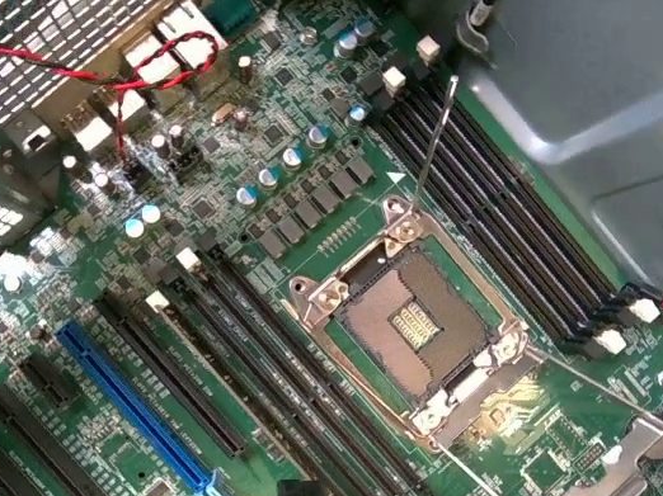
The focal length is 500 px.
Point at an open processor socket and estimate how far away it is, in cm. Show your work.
Pixel: (410, 319)
Endpoints: (351, 378), (476, 266)
Span in pixels = √((476 − 351)² + (378 − 266)²) = 168 px
Physical span ≈ 7.8 cm
Distance = focal length × physical span ÷ span in pixels = 500 × 7.8 ÷ 168 = 23.2 cm
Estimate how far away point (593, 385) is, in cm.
23.2
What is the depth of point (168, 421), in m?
0.22
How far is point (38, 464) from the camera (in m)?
0.22
